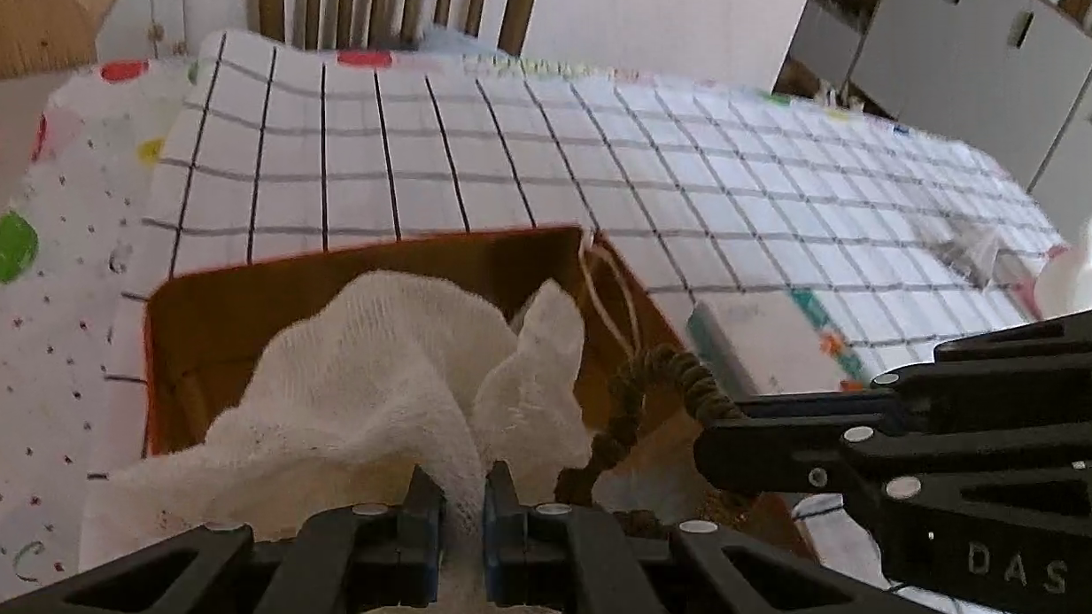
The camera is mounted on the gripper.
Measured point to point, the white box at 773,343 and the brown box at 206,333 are 26 centimeters apart.
